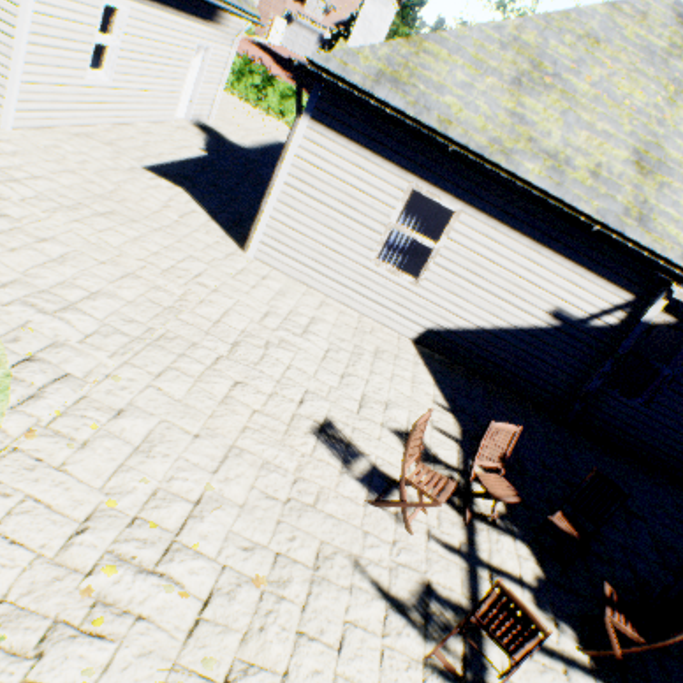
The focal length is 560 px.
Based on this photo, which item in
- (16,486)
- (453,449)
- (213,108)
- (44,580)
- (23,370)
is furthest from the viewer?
(213,108)

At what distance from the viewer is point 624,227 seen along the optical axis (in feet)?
30.6

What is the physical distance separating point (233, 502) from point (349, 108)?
6.95 m

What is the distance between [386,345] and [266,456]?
4.51 metres

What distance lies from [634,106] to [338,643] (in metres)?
10.7

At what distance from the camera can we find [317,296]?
1061 cm

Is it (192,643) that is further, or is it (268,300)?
(268,300)

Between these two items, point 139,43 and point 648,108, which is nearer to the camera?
point 648,108

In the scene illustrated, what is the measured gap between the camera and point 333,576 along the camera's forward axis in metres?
5.01

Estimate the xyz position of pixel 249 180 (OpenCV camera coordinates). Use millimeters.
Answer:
(-2441, -4252, 15426)

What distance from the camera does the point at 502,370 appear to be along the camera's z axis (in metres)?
10.8

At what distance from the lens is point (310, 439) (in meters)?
6.66

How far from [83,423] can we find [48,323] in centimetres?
165

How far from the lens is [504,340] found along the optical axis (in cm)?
1054

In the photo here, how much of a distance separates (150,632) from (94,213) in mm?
7267

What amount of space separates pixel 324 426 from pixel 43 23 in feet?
29.1

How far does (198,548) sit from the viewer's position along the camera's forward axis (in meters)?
4.64

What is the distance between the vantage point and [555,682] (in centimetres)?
506

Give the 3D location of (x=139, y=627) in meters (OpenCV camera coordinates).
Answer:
(-1.41, 2.01, 3.87)

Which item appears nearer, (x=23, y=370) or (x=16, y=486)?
(x=16, y=486)

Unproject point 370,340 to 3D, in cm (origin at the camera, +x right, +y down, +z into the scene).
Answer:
(53, 1, 997)

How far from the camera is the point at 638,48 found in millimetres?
11384

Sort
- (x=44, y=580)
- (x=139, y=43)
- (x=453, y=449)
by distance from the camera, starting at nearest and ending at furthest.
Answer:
1. (x=44, y=580)
2. (x=453, y=449)
3. (x=139, y=43)
